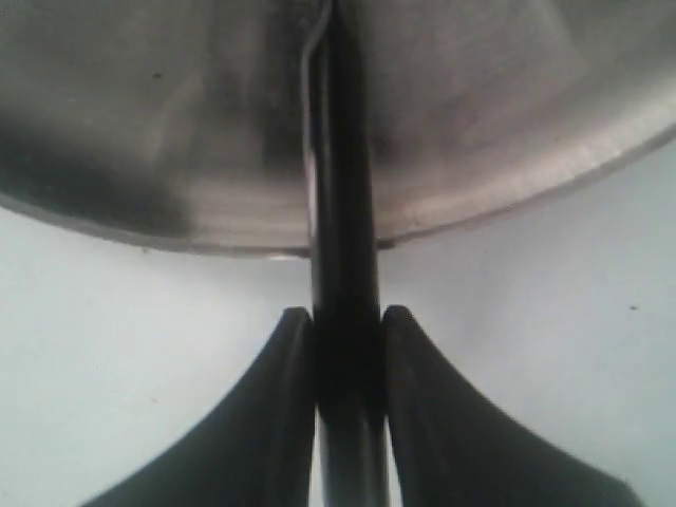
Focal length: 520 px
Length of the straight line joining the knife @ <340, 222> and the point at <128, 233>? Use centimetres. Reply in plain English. Somewhere around 5.7 centimeters.
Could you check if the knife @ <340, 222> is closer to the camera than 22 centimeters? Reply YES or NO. YES
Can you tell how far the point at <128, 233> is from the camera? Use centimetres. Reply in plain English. 13.2 centimeters, roughly.
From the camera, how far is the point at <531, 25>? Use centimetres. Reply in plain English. Estimated at 11.4 centimeters.
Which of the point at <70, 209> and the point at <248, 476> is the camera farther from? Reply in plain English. That's the point at <70, 209>.
